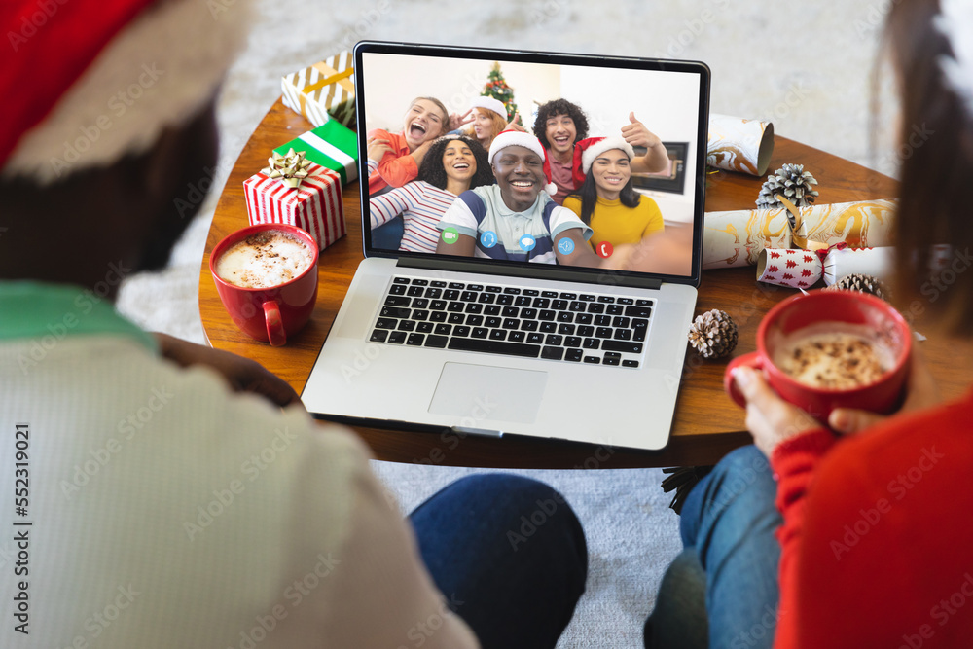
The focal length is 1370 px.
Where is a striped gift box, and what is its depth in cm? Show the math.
Location: (300, 203)
Edges: (243, 192), (343, 213)
Apparent size = √((343 - 243)² + (213 - 192)²) = 102 px
Real size ≈ 11.0 cm
Distance = focal length × real size / apparent size = 1370 × 11.0 / 102 = 147.7 cm
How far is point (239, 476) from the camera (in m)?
0.903
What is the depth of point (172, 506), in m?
0.897
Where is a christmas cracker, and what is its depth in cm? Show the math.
Location: (822, 265)
Edges: (757, 270), (893, 261)
Apparent size = √((893 - 757)² + (270 - 261)²) = 136 px
Real size ≈ 14.0 cm
Distance = focal length × real size / apparent size = 1370 × 14.0 / 136 = 141.0 cm
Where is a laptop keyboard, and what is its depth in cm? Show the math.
Location: (514, 321)
Edges: (379, 311), (646, 333)
Apparent size = √((646 - 379)² + (333 - 311)²) = 268 px
Real size ≈ 27.3 cm
Distance = focal length × real size / apparent size = 1370 × 27.3 / 268 = 139.6 cm
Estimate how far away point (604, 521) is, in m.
1.818
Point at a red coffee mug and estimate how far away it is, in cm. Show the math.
Location: (824, 313)
Edges: (727, 366), (910, 346)
Apparent size = √((910 - 727)² + (366 - 346)²) = 184 px
Real size ≈ 14.7 cm
Distance = focal length × real size / apparent size = 1370 × 14.7 / 184 = 109.5 cm
